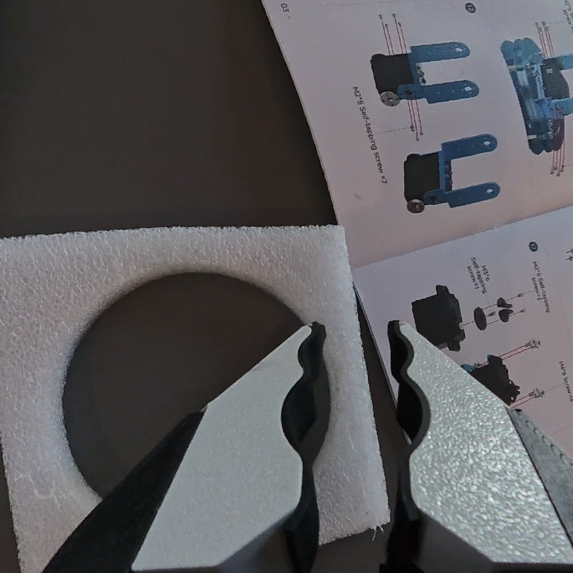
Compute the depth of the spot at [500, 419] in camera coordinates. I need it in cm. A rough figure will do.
8 centimeters
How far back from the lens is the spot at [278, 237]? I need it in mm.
164 millimeters
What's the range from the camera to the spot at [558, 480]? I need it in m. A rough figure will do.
0.06 meters
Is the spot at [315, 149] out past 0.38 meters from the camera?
Nope
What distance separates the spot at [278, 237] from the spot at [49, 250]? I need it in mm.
72 millimeters
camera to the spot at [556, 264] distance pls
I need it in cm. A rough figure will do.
19 centimeters
